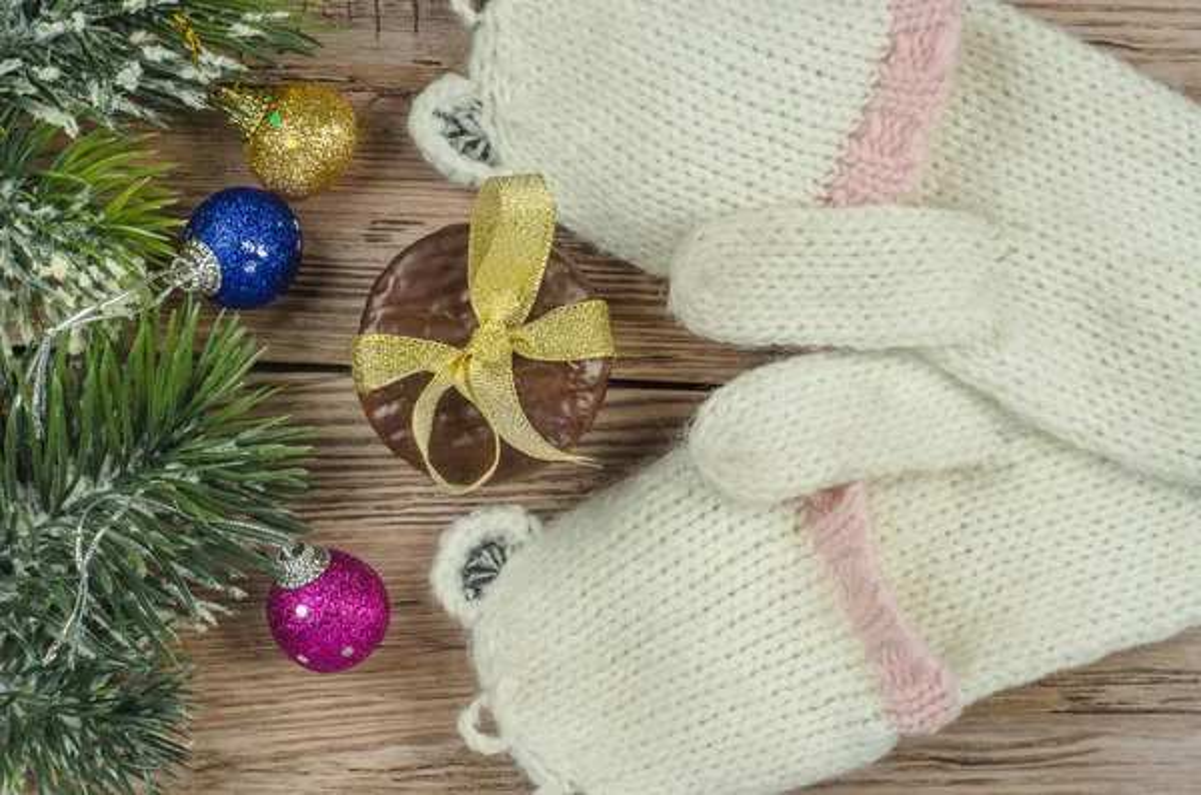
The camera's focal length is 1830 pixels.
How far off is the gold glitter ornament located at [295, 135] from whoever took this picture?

49.1 centimetres

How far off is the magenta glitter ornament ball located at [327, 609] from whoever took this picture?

49.6 centimetres

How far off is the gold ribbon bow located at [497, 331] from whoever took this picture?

47.7 centimetres

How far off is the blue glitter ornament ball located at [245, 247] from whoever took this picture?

48.3 centimetres

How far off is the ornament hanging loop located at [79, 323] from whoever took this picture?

47.4 centimetres

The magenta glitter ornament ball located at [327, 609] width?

3.3 centimetres

